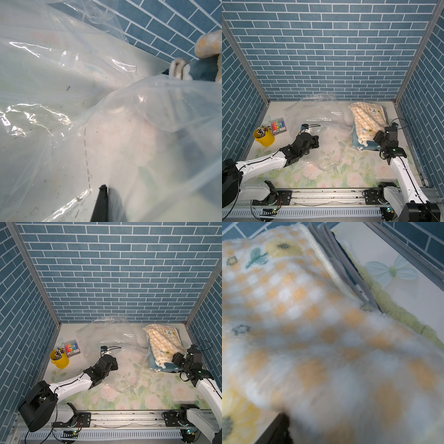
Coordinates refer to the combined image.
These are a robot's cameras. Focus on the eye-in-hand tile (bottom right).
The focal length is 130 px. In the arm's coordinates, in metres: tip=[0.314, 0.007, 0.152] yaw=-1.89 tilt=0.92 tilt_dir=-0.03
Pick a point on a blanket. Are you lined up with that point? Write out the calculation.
Blanket: at (282, 317)
Where the gripper would land if lowered vertically: (356, 399)
Offset right in the image ~ -0.044 m
Offset up in the image ~ 0.073 m
Image right, in the arm's axes = (cos(yaw), sin(yaw)) = (cos(-1.89), sin(-1.89)) = (-0.314, -0.949)
Image up, in the arm's axes = (-sin(yaw), cos(yaw)) = (0.949, -0.314)
Move = offset right * image right + offset up * image up = -0.044 * (-0.314, -0.949) + 0.073 * (0.949, -0.314) = (0.083, 0.019) m
Target = tip + move = (0.314, 0.007) + (0.083, 0.019) = (0.397, 0.026) m
Distance to move = sqrt(0.083**2 + 0.019**2) = 0.085 m
Lined up (within 0.02 m)? 0.085 >= 0.02, so no
